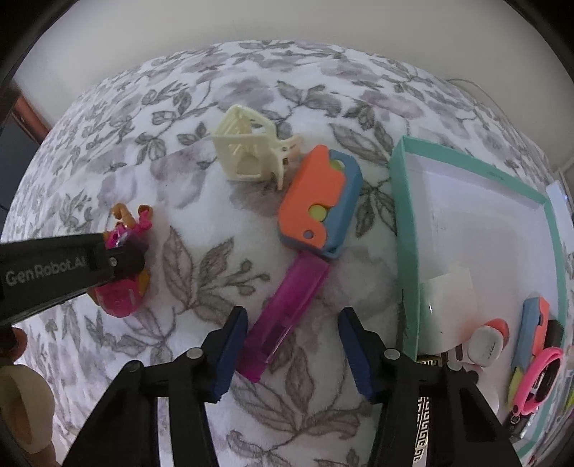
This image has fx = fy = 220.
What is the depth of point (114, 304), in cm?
10.1
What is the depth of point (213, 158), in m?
0.16
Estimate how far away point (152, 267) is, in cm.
13.7
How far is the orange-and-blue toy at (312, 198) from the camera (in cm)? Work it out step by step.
Actual size ≈ 4.1 cm
Endpoints: (288, 190), (353, 212)
Size in the image = sqrt((353 - 288)^2 + (212 - 190)^2) = 69 px
Depth = focal length * actual size / size in the image = 220 * 4.1 / 69 = 13.1 cm
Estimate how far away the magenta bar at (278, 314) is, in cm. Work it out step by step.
Actual size ≈ 1.9 cm
Endpoints: (265, 306), (295, 325)
Size in the image = sqrt((295 - 265)^2 + (325 - 306)^2) = 36 px
Depth = focal length * actual size / size in the image = 220 * 1.9 / 36 = 11.6 cm
